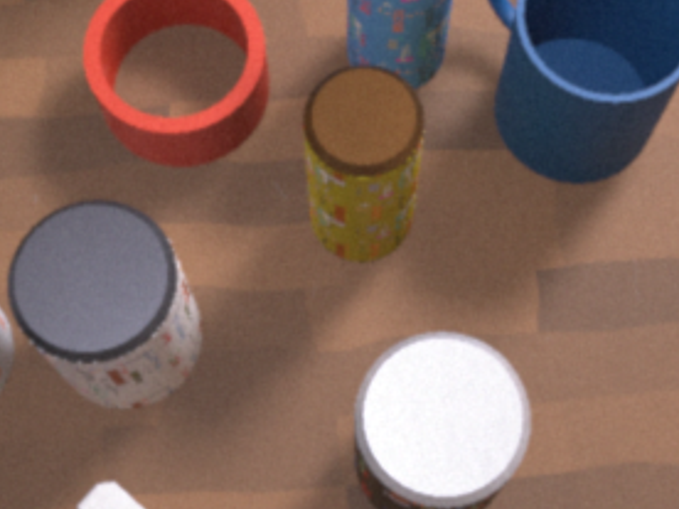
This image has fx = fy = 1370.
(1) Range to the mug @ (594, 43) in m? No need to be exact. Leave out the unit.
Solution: 0.74
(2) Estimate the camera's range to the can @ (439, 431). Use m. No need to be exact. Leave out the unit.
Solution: 0.58
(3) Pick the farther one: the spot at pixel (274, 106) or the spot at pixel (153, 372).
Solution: spot at pixel (274, 106)
